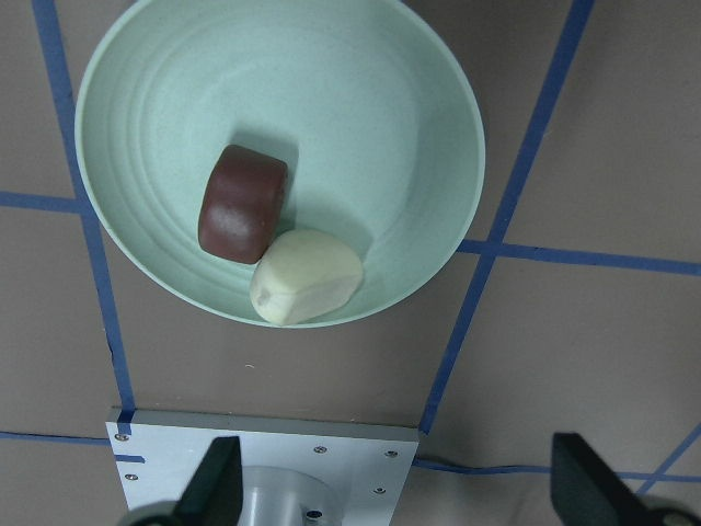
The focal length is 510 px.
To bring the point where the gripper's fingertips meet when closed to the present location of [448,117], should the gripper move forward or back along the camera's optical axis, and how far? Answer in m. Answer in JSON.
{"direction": "forward", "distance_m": 0.085}

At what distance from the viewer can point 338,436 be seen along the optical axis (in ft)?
1.350

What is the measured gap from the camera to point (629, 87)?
0.250m

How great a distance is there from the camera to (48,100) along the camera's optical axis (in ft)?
0.821

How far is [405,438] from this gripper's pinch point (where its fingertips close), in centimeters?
27.4

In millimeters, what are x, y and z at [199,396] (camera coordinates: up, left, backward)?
(-105, 121, -395)

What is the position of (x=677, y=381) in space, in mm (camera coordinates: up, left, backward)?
(-94, -252, -395)

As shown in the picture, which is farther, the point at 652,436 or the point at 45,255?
the point at 652,436

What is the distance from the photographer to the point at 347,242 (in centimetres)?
30.3

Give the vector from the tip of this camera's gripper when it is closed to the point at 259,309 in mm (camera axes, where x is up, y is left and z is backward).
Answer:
(34, 62, -104)

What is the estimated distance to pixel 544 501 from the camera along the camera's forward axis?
0.507 metres

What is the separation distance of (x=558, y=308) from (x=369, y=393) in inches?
6.10

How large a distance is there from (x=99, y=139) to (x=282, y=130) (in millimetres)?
88

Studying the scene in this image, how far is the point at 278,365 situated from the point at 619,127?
268 millimetres

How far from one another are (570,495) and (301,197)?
0.200 m

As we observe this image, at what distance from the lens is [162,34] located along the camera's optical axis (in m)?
0.223

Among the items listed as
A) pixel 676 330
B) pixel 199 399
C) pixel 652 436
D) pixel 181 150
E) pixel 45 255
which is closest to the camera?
pixel 181 150

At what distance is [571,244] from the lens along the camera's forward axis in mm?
310

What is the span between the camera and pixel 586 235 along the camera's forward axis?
0.306m

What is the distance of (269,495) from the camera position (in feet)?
1.382

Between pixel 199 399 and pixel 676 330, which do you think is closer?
pixel 676 330

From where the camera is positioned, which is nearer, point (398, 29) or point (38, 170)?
point (398, 29)

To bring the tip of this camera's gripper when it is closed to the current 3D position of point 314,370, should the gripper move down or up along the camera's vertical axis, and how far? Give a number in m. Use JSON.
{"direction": "down", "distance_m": 0.023}

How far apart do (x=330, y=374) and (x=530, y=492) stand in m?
0.263

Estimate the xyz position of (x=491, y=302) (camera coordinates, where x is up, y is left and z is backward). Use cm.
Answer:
(-2.7, -9.1, -34.0)

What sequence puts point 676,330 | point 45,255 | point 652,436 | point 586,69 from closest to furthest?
point 586,69
point 45,255
point 676,330
point 652,436

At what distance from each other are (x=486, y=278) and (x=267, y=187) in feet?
0.518
